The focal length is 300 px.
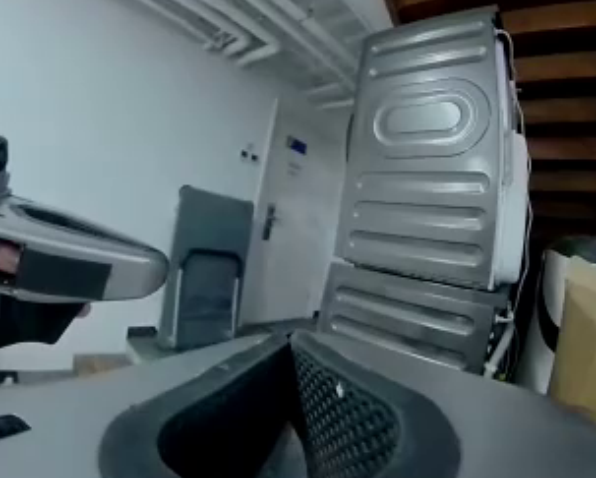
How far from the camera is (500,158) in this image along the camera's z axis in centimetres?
65.7

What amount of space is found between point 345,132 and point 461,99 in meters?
2.561

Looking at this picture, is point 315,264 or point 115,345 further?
point 315,264

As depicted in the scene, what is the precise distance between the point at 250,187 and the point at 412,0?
1.775 metres

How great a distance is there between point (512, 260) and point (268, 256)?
2170 mm

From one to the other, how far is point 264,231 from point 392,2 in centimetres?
197.1

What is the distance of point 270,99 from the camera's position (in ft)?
7.975

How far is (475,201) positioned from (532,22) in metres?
1.215

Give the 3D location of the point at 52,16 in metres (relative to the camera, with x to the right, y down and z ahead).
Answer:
(-1.445, -1.241, 1.114)

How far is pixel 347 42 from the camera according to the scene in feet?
6.951

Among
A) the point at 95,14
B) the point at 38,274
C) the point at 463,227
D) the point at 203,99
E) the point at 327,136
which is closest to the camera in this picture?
the point at 38,274

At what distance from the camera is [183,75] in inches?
71.50

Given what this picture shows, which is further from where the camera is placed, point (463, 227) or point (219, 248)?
point (219, 248)

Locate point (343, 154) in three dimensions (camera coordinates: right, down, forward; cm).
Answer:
(52.0, -94.8, 325.0)

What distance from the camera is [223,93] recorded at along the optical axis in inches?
81.82

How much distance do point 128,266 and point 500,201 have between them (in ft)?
2.604

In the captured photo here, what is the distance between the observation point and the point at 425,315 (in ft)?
2.479

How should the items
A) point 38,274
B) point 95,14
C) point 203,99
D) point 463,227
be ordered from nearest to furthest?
point 38,274 → point 463,227 → point 95,14 → point 203,99

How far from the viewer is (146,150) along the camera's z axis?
1733mm

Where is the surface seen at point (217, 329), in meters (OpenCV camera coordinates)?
(-0.578, 0.668, 2.121)

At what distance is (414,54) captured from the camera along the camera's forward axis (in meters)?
0.800

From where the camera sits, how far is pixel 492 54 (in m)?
0.650
